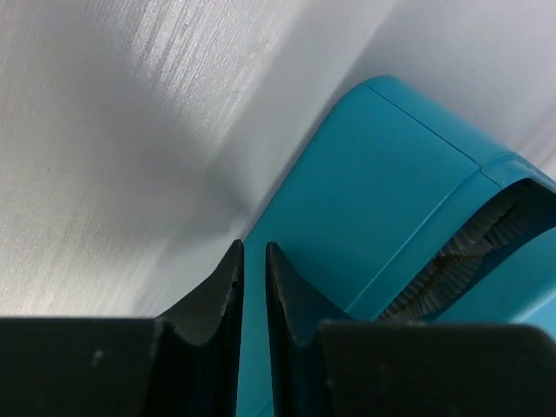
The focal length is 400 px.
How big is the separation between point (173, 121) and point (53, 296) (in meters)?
0.07

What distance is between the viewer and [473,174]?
115 mm

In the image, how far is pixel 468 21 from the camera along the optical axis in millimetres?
149

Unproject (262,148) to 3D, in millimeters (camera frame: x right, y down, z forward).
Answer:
(-5, -20, 135)

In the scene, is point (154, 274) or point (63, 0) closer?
point (63, 0)

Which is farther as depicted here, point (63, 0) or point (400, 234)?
point (400, 234)

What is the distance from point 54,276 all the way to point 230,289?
6.2 cm

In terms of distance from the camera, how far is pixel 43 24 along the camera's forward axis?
3.10 inches

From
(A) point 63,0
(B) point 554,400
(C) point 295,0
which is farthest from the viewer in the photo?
(C) point 295,0

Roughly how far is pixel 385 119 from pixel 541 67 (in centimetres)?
12.7

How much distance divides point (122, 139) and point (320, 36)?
6.5cm

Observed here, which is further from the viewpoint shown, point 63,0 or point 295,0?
point 295,0

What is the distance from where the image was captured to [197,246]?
15.1 cm

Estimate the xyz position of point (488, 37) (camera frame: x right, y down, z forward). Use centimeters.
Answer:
(8.4, -6.9, 16.2)

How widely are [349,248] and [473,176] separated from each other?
1.67 inches

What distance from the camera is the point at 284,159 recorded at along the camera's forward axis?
0.476ft

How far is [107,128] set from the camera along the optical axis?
0.10 metres

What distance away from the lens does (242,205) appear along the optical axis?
5.87 inches

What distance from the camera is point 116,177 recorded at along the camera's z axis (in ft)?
0.37

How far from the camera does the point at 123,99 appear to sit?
98mm

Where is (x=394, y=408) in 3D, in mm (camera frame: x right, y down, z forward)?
(9, 15, 31)

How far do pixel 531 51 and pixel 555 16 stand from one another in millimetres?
15

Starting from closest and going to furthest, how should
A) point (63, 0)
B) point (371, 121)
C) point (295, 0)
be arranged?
point (63, 0), point (295, 0), point (371, 121)
